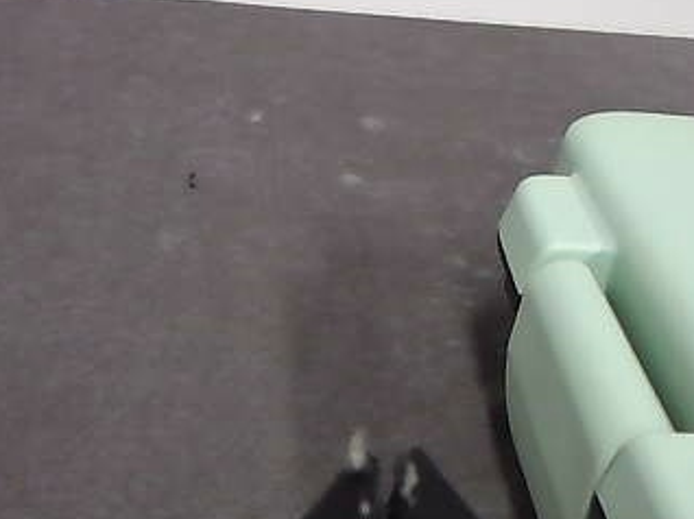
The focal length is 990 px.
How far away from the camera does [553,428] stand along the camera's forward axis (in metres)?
0.256

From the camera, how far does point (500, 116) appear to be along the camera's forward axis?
561mm

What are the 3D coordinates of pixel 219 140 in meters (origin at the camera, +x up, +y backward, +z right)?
(0.060, -0.500, -0.064)

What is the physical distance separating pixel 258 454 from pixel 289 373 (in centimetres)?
4.1

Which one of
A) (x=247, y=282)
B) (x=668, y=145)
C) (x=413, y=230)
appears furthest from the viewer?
(x=413, y=230)

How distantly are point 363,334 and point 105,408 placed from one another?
0.319ft

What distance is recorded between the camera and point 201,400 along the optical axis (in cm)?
32.9

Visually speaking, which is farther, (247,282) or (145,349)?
(247,282)

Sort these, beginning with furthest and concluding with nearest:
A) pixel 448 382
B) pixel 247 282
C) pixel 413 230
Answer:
pixel 413 230, pixel 247 282, pixel 448 382

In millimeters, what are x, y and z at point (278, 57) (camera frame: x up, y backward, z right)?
(124, -608, -42)

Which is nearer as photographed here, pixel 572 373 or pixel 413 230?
pixel 572 373

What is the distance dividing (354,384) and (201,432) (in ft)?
0.185

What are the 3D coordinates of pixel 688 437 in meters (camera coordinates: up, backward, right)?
(-0.038, -0.211, 0.073)

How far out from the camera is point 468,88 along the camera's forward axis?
59.4 cm

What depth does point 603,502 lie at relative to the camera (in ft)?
0.714

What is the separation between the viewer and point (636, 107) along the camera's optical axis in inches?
23.27

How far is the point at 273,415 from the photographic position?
12.82 inches

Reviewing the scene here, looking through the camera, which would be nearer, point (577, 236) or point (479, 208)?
point (577, 236)

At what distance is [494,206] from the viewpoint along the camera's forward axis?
1.530 feet

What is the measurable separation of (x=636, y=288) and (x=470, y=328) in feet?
0.390

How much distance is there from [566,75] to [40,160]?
13.20 inches

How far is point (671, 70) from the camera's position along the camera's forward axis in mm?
657

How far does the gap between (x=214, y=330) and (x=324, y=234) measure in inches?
3.35
